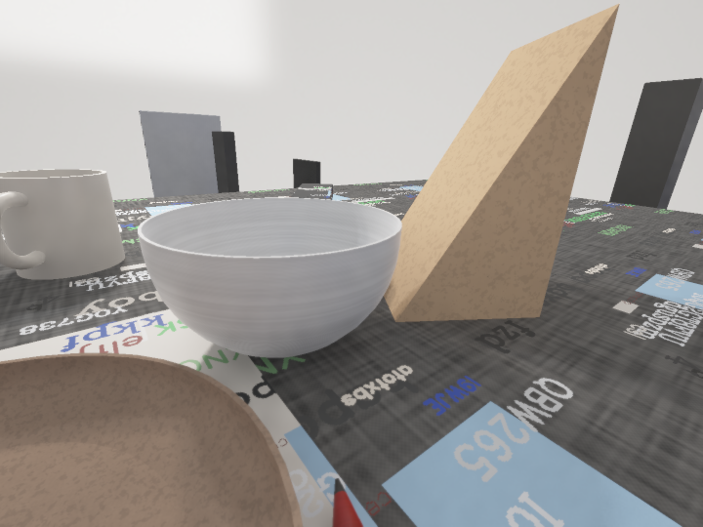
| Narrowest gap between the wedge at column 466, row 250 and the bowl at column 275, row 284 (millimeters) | 27 mm |
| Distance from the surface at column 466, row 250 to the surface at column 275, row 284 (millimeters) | 128 mm |
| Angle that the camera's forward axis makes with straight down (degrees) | 70 degrees |
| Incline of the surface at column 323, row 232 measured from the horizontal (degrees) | 78 degrees |
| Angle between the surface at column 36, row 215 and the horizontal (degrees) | 90 degrees |
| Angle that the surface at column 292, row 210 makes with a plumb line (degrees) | 2 degrees |
